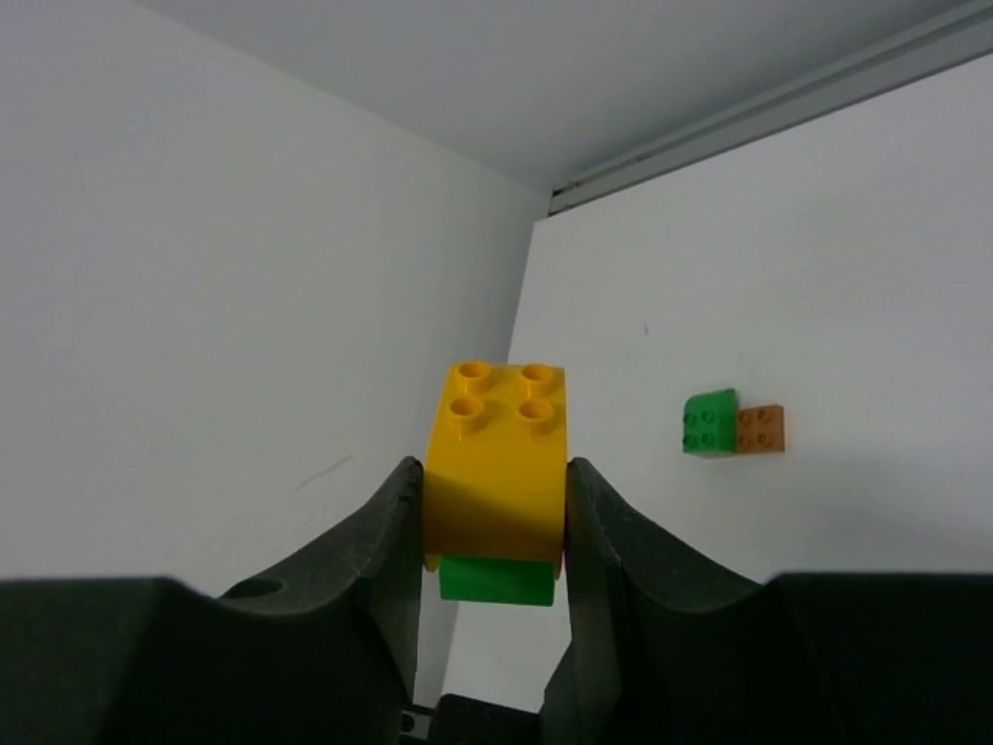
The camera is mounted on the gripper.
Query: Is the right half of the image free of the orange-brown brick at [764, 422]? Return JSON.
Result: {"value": "no"}
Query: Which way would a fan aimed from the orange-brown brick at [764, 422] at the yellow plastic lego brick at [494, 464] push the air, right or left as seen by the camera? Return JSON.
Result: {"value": "left"}
